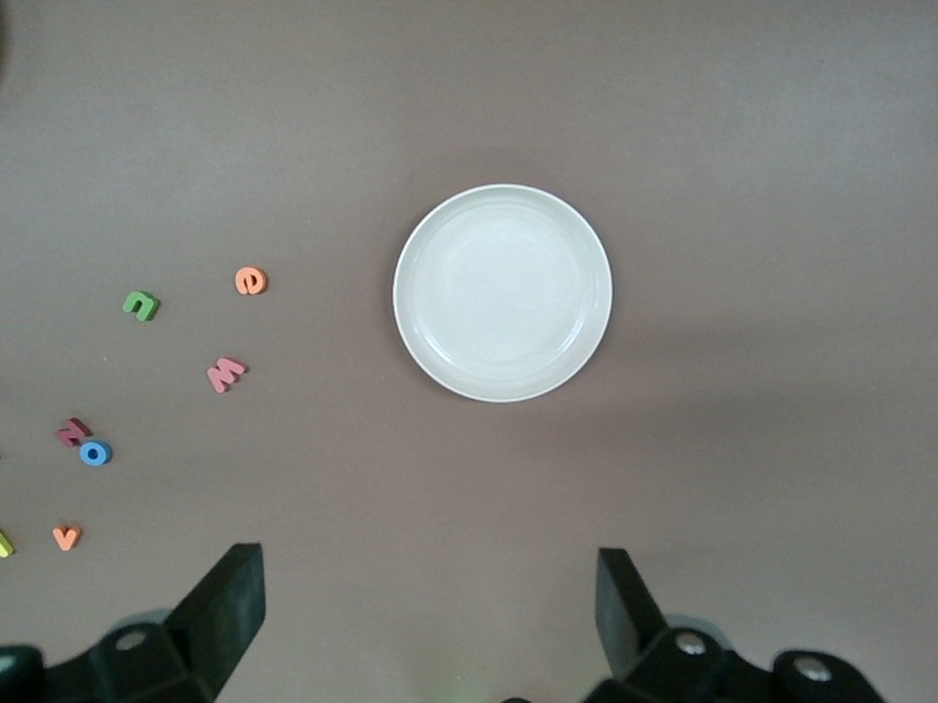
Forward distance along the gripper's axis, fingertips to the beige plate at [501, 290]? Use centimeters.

~38.0 centimeters

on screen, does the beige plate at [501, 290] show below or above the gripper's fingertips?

Above

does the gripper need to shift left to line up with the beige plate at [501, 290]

No

